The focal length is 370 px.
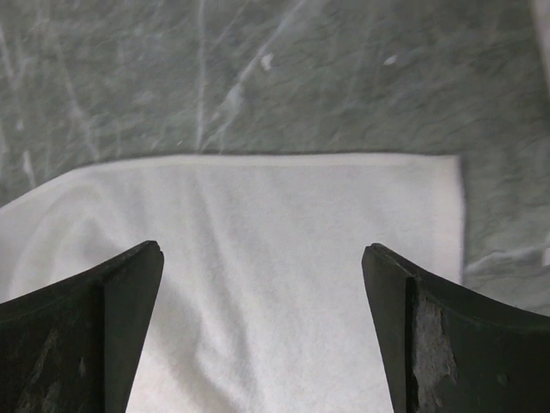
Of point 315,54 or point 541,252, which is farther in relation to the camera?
point 315,54

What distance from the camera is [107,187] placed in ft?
1.02

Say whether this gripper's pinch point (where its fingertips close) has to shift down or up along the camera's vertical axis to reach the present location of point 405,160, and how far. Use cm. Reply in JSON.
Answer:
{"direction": "up", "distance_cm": 4.4}

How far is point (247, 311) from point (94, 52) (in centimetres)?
23.6

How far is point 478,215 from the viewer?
0.662 ft

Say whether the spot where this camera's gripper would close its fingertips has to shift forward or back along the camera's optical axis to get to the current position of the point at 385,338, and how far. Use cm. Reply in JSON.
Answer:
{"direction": "back", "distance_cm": 3.0}

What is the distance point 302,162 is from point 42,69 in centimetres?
25.5

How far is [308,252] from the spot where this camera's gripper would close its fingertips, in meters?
0.10

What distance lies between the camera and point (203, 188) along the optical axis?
272mm

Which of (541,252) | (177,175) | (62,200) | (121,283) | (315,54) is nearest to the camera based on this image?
(121,283)

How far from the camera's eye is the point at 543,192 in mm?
188

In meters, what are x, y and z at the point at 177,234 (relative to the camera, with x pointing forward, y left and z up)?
(0.286, 0.075, -0.021)

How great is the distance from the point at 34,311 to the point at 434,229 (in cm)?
19.5

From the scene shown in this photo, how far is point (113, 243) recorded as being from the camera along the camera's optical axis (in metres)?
0.31

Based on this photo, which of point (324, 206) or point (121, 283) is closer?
point (121, 283)

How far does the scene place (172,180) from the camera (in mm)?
282

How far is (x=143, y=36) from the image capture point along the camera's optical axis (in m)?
0.27

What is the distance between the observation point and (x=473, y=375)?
0.07 metres

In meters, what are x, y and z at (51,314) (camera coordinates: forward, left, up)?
(0.079, 0.048, -0.023)

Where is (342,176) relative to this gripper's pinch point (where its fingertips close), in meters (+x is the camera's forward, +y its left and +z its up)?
(0.080, -0.047, 0.036)

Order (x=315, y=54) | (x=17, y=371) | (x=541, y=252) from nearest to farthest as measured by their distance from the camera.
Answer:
(x=17, y=371) < (x=541, y=252) < (x=315, y=54)

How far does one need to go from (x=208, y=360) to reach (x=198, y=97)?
203 millimetres

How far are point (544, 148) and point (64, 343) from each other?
0.22 meters

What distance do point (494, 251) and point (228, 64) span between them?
19.9cm

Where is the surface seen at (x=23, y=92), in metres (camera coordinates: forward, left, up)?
(0.338, 0.231, 0.104)

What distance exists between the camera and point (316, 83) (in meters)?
0.23

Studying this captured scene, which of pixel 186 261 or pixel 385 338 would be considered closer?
pixel 385 338
